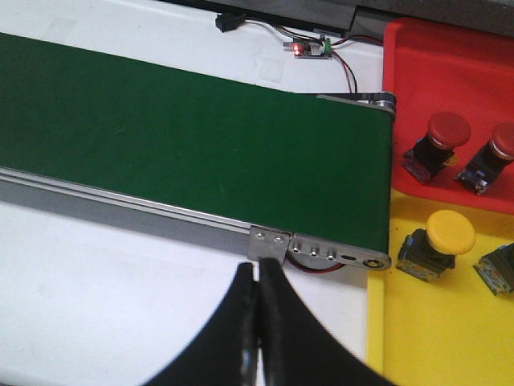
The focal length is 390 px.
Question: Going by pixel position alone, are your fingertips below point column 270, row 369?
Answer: no

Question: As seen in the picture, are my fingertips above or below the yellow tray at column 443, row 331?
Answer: above

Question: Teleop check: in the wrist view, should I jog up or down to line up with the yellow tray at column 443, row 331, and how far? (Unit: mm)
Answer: 170 millimeters down

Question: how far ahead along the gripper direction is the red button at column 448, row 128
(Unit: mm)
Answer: 260 millimeters

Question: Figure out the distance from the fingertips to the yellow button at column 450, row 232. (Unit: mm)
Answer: 246 millimeters

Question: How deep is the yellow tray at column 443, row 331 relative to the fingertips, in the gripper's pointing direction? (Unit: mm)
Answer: 182 millimeters

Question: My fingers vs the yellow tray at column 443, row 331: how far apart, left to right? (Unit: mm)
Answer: 160 millimeters to the right

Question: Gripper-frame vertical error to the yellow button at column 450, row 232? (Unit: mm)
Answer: 74 millimeters down

